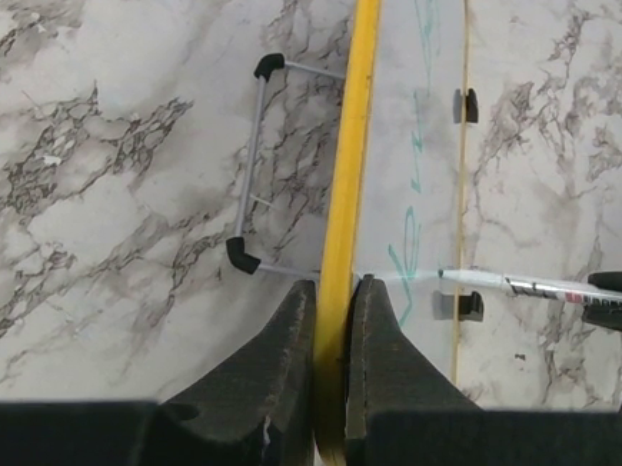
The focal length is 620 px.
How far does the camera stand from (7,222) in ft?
1.11

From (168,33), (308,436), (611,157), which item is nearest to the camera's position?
(308,436)

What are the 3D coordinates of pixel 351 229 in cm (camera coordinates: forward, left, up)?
(12.6, -0.8, 0.1)

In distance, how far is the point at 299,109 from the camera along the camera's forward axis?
0.43 meters

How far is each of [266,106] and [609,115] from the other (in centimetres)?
34.4

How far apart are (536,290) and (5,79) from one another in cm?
31.2

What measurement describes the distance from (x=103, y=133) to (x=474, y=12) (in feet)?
1.12

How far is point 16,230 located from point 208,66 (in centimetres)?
15.8

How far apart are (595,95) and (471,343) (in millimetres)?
298

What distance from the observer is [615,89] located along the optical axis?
57.8 centimetres

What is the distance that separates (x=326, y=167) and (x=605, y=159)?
0.28m

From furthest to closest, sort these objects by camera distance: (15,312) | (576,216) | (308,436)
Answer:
(576,216) > (15,312) > (308,436)

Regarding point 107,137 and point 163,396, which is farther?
point 107,137

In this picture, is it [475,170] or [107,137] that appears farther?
[475,170]

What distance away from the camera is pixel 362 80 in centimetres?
13.8

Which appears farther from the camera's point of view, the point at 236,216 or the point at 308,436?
the point at 236,216

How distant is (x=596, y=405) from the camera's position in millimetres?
444

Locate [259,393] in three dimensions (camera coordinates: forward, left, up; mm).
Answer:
(82, 6, -21)

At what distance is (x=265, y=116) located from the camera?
41.8cm

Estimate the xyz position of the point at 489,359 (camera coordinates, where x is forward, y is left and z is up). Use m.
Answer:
(0.423, -0.125, -0.088)

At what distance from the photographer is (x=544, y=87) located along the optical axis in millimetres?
538

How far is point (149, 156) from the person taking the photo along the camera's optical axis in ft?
1.24

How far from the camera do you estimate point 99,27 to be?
1.290 ft
